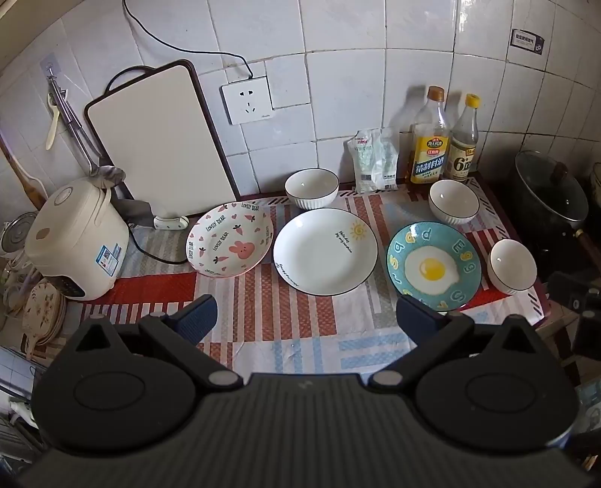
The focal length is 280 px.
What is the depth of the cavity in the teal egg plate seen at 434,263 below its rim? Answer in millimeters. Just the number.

23

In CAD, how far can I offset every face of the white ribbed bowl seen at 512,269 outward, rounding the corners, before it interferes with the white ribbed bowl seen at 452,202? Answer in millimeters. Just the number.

78

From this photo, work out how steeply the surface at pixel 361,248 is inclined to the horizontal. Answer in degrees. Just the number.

25

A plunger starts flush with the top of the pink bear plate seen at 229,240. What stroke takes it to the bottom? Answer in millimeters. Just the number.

23

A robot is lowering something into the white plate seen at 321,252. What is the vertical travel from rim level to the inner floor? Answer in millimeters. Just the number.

26

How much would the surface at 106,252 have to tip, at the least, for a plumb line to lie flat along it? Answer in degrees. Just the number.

2

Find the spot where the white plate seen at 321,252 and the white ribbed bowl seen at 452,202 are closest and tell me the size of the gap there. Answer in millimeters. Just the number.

133

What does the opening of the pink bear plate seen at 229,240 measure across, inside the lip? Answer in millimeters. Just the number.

183

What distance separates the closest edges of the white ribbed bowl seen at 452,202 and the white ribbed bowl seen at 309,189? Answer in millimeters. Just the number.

204

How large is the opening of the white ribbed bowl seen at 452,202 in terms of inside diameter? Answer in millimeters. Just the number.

110

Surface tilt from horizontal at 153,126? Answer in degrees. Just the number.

84

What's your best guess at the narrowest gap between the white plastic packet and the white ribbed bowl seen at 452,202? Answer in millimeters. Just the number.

82

